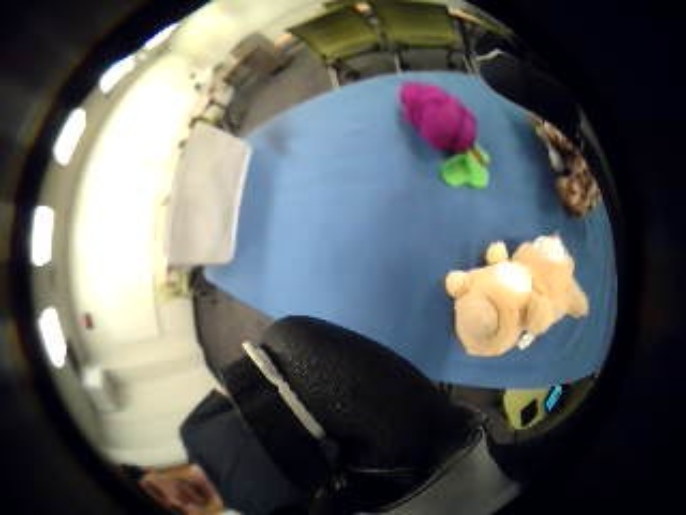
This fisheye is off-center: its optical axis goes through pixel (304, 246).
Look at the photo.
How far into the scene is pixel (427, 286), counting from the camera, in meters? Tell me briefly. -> From the lens, pixel (427, 286) is about 0.146 m away.
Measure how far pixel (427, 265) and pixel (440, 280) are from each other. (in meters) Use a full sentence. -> Measured point to point, pixel (427, 265) and pixel (440, 280) are 0.021 m apart.
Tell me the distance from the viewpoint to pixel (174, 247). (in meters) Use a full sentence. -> In this image, the depth of pixel (174, 247) is roughly 0.285 m.
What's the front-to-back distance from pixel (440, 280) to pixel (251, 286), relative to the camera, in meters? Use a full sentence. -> The depth gap between pixel (440, 280) and the farther pixel (251, 286) is 0.187 m.
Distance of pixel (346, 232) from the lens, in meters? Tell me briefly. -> From the lens, pixel (346, 232) is about 0.211 m away.
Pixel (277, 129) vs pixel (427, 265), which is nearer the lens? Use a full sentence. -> Of the two, pixel (277, 129) and pixel (427, 265), the one nearest the camera is pixel (427, 265).
